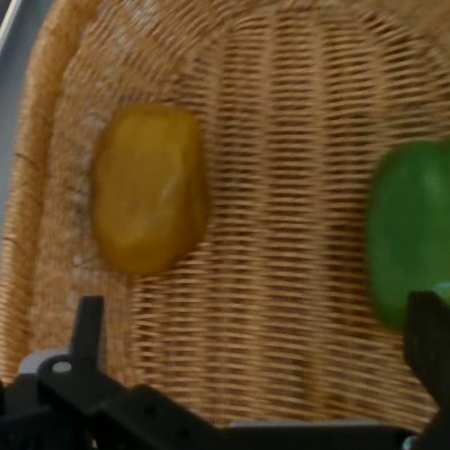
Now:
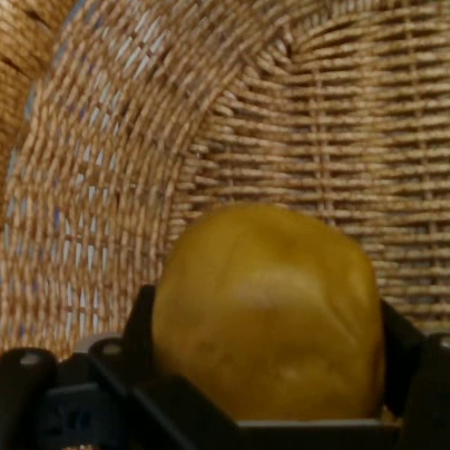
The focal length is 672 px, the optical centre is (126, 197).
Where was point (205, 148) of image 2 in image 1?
[176, 77]
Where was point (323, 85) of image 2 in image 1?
[244, 48]
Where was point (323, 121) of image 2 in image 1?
[240, 67]
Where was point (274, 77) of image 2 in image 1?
[218, 43]
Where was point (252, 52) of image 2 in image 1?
[208, 29]
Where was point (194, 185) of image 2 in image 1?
[166, 97]
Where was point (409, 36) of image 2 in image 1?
[292, 27]
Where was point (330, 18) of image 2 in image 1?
[252, 14]
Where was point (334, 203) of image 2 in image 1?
[241, 111]
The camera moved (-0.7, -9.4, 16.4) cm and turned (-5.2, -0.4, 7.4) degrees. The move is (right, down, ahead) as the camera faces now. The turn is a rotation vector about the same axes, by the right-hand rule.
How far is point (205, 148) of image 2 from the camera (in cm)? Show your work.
Same point in image 1: (176, 77)
Lens distortion: small
Without the rotation = (176, 77) rotated by (5.2, 0.4, -7.4) degrees = (162, 7)
Parallax in y = 7 - 148 = -141 px
Pixels from centre = 7 - 197 = -190 px
Depth = (focal length * move down - pixels from centre * move ahead) / parallax = (672 * (-9.4) - (-190) * 16.4) / (-141) = (-6316.8 - (-3116)) / (-141) = -3200.8 / (-141) = 22.7 cm
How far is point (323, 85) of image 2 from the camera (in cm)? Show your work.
Same point in image 1: (244, 48)
Lens distortion: small
Without the rotation = (244, 48) rotated by (5.2, 0.4, -7.4) degrees = (227, -32)
Parallax in y = -32 - 85 = -117 px
Pixels from centre = -32 - 197 = -229 px
Depth = (focal length * move down - pixels from centre * move ahead) / parallax = (672 * (-9.4) - (-229) * 16.4) / (-117) = (-6316.8 - (-3755.6)) / (-117) = -2561.2 / (-117) = 21.9 cm
